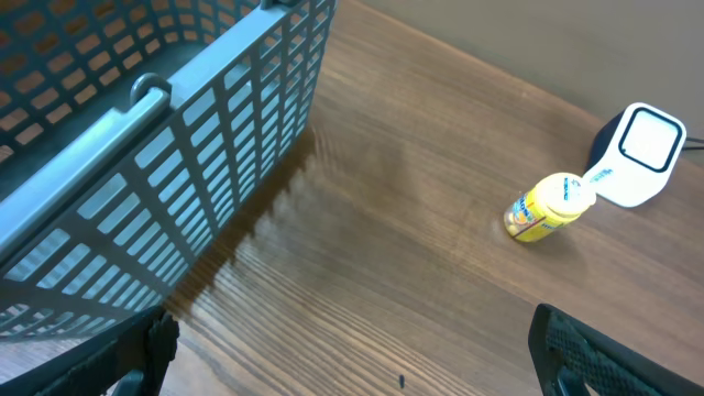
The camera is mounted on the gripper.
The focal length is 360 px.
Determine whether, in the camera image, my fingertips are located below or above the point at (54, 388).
The fingertips appear above the point at (54, 388) in the camera image.
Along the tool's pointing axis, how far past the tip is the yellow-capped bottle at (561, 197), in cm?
28.6 cm forward.
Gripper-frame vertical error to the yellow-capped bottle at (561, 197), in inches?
Move 4.0 in down.
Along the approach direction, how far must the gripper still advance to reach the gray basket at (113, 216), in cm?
10.2 cm along the approach axis.
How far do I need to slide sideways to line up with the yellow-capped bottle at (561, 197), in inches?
Looks like 9.2 in right.
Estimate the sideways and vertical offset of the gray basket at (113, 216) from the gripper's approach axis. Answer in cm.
It's 13.3 cm left and 2.3 cm down in the gripper's frame.
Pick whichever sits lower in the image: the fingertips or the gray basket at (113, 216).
The fingertips are lower in the image.
